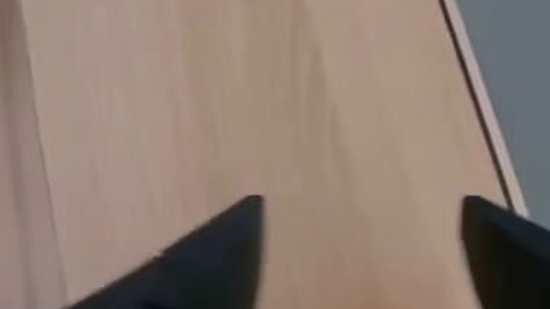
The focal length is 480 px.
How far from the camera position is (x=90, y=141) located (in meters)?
0.202

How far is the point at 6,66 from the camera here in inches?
9.76

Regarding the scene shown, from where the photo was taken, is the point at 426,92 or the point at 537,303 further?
the point at 426,92

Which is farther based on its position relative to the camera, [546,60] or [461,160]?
[546,60]

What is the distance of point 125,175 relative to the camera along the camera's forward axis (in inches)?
7.92

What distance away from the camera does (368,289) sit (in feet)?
0.669

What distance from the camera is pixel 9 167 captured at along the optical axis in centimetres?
23.9

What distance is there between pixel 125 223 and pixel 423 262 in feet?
0.419

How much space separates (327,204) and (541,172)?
3.866ft

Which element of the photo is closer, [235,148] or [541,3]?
[235,148]

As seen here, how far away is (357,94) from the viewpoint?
222mm

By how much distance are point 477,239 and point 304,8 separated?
162 mm

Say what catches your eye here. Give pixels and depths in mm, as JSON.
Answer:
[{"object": "shelf", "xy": [195, 85], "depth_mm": 213}]

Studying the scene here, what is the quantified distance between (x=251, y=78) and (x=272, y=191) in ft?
0.170

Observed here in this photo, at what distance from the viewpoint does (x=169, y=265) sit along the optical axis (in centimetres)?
7.3

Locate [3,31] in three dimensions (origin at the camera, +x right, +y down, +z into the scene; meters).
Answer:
(-0.136, -0.063, 0.251)

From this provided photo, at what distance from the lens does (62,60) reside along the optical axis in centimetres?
20.8

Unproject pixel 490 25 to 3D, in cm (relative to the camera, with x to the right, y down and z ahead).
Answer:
(60.5, -36.1, 125.8)
